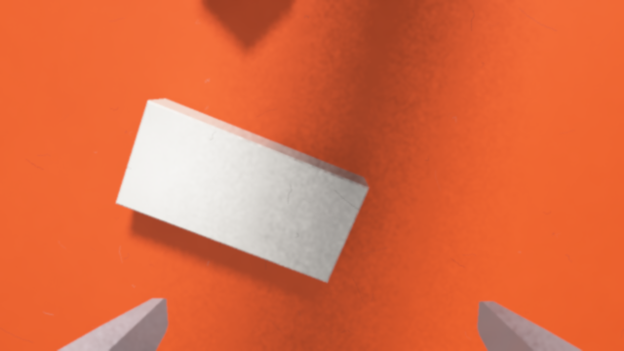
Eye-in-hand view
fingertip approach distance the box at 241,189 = 6.5 cm
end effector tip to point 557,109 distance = 14.6 cm
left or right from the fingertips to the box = left
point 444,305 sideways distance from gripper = right by 6.1 cm
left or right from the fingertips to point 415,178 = right
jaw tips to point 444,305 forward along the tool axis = 9.0 cm
